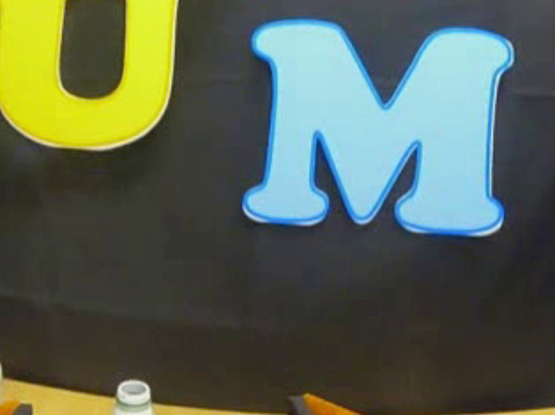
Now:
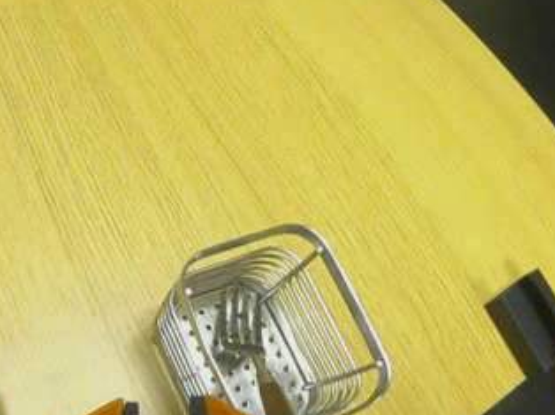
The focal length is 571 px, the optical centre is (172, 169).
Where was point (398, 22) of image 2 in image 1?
out of view
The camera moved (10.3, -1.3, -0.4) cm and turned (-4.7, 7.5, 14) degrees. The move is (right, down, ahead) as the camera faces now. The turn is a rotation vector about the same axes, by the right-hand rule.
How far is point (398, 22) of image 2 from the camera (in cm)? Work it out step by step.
Match in image 1: out of view, so can't triangulate
Depth by eye ≈ 56.1 cm
